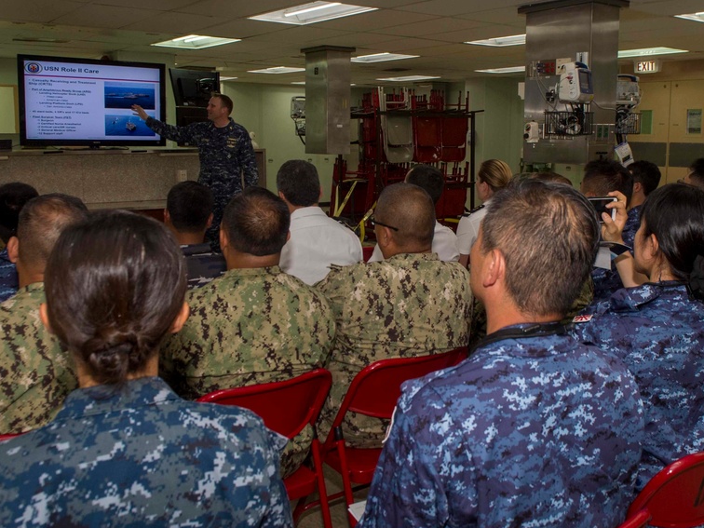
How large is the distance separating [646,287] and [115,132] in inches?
220

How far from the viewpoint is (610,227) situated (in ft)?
7.82

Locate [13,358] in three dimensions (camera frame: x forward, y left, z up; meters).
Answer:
(1.58, 0.78, -0.22)

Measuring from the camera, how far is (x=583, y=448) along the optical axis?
114 centimetres

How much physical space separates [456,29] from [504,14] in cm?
89

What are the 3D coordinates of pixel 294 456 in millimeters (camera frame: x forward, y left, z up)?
(2036, 167, -561)

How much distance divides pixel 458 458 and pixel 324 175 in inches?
552

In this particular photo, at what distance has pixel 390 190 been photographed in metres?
2.59

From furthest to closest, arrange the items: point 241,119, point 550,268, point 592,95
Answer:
point 241,119
point 592,95
point 550,268

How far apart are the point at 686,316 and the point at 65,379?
1.49 m

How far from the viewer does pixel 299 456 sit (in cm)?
206

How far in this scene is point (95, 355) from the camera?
37.2 inches

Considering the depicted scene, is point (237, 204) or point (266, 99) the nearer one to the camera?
point (237, 204)

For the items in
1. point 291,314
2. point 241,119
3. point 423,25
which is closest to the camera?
point 291,314

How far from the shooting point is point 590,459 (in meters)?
1.15

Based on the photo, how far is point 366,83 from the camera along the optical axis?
44.9 ft

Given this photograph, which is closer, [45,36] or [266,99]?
[45,36]

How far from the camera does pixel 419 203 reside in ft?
8.07

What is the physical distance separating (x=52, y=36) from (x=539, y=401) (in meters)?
7.66

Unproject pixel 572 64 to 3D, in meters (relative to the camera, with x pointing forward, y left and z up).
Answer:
(5.15, -1.57, 1.43)

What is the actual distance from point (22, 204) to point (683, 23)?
5.99 metres

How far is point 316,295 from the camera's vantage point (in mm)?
2080

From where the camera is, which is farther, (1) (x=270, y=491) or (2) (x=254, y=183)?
(2) (x=254, y=183)
